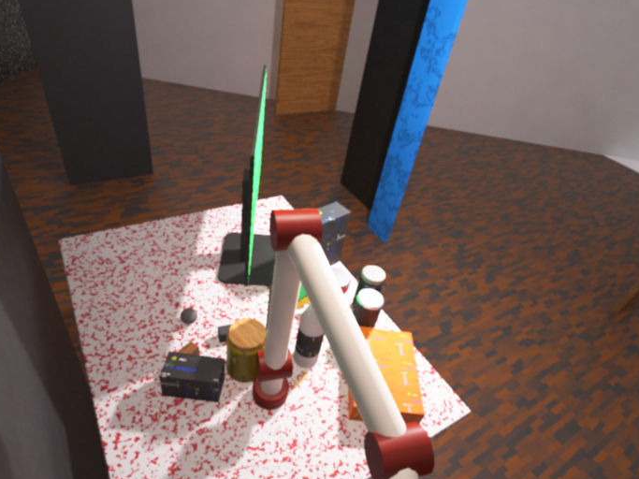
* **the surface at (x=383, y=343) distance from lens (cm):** 94.9
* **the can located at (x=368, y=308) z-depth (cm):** 94.3
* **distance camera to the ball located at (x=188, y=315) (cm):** 95.1
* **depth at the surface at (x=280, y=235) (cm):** 54.0
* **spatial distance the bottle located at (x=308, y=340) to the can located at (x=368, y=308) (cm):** 16.7
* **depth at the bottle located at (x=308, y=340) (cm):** 86.6
